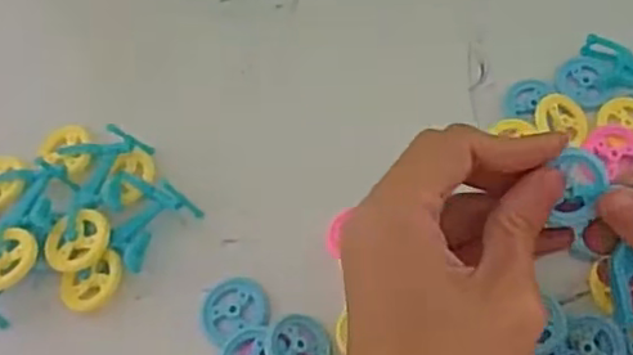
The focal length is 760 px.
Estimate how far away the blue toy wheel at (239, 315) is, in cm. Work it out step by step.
Endpoints: (201, 326), (267, 294)
Actual span ≈ 3.2 cm
Span in pixels = sqrt((267 - 201)^2 + (326 - 294)^2) = 73 px
Distance from the camera = focal length * actual span / span in pixels = 760 * 3.2 / 73 = 33.3 cm
